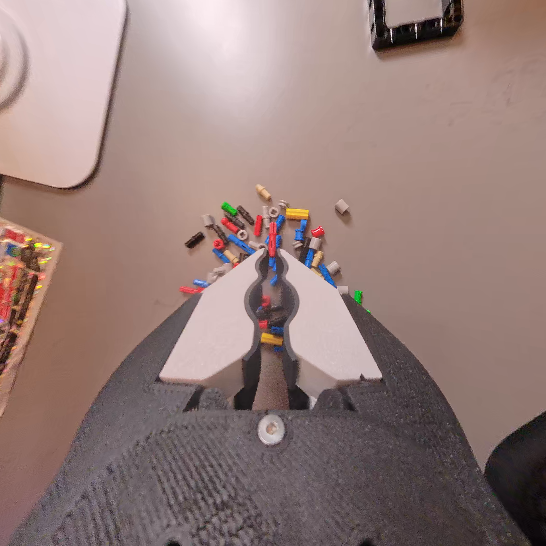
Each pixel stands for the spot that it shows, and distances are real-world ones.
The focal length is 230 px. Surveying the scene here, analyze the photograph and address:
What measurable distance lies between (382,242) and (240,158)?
0.409ft

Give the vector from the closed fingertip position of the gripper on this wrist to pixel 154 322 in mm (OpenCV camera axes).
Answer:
(-97, 55, 34)

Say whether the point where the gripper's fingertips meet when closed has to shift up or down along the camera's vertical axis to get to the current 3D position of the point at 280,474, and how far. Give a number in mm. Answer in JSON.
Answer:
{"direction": "down", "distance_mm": 53}

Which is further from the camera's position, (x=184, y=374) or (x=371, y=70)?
(x=371, y=70)

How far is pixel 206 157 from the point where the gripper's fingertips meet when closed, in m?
0.095

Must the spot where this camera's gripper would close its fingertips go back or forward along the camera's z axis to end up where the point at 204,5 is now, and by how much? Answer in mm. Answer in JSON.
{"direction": "forward", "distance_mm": 20}

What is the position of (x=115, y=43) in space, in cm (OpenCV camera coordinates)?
(-12.2, -17.7, 17.7)

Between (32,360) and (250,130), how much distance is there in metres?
0.265

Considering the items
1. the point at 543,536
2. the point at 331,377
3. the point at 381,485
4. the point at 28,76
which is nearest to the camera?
the point at 381,485

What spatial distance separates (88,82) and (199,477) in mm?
267

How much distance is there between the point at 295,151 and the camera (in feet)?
0.564

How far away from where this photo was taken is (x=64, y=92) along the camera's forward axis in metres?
0.182

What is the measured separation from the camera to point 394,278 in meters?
0.169

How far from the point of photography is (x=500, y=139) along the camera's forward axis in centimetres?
15.9

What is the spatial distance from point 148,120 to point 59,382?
0.230m

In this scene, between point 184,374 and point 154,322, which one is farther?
point 154,322

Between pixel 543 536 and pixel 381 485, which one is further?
pixel 543 536

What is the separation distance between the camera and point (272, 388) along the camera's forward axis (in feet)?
0.591

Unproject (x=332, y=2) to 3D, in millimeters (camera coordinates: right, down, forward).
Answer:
(43, -194, 165)

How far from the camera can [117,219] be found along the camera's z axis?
0.610ft

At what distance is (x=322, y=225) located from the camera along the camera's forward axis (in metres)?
0.172

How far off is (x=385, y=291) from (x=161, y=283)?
0.174 m

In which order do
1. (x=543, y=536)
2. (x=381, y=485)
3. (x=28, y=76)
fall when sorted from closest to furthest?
(x=381, y=485), (x=543, y=536), (x=28, y=76)

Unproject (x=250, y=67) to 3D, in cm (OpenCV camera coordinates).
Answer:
(-1.7, -15.4, 17.2)

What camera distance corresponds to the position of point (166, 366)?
67mm

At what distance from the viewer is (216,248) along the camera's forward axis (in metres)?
0.172

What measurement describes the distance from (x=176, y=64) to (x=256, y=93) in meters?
0.067
